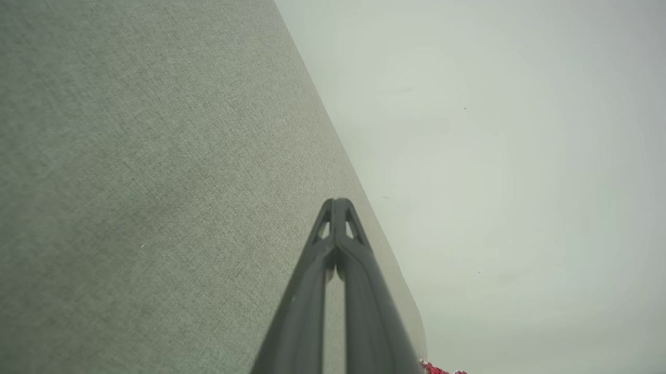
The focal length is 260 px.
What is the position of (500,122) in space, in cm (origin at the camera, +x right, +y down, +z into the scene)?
(36.4, -12.4, 53.7)

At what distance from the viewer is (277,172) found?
0.214 metres

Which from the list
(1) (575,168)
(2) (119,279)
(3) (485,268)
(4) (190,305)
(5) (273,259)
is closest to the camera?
(2) (119,279)

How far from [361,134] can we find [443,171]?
0.225 metres

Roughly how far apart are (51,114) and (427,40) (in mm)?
545

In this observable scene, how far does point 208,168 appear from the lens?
157 mm

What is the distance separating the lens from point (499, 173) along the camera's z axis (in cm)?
60.3

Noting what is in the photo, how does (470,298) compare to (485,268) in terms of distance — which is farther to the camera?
(470,298)

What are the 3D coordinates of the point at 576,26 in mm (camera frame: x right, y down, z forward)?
(433, -272, 418)

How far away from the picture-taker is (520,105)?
0.511m

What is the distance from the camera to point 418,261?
82.1cm

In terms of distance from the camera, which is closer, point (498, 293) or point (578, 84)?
point (578, 84)

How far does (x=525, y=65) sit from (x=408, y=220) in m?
0.457

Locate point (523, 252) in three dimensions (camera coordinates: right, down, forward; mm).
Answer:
(560, 214, 721)

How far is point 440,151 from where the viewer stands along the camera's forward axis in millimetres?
602

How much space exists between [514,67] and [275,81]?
1.587 feet

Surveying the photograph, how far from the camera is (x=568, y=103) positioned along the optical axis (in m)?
0.488

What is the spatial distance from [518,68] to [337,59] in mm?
356

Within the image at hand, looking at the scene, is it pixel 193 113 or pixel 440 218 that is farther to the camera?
pixel 440 218

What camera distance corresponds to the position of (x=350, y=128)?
61.1 cm

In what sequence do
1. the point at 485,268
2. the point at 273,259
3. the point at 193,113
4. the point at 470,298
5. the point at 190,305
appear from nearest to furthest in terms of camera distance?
the point at 190,305 → the point at 193,113 → the point at 273,259 → the point at 485,268 → the point at 470,298

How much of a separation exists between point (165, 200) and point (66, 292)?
0.054 meters

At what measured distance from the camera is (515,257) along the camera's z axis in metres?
0.737
